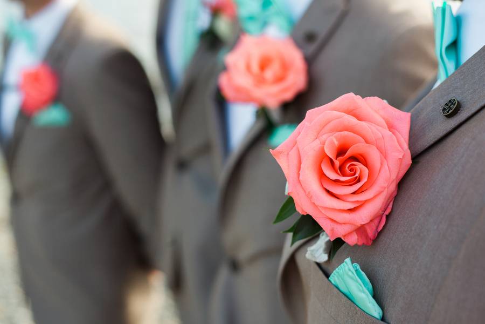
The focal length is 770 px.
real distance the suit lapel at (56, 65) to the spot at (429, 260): 1.14 m
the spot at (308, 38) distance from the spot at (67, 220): 0.85 m
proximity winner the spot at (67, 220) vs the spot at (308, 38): the spot at (308, 38)
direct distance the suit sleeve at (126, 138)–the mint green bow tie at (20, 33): 0.38 m
